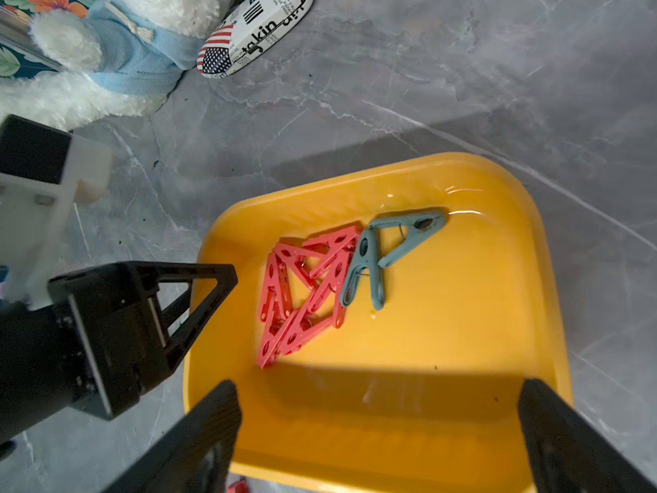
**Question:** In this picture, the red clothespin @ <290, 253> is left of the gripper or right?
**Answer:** For the red clothespin @ <290, 253>, it's left.

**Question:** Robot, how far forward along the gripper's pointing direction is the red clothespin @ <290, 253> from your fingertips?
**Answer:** Approx. 16.9 cm.

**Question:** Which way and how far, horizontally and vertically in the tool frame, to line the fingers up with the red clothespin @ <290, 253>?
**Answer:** Shift 6.8 cm left and 6.3 cm down.

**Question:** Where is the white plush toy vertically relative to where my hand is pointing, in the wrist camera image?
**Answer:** Should be 7.7 cm up.

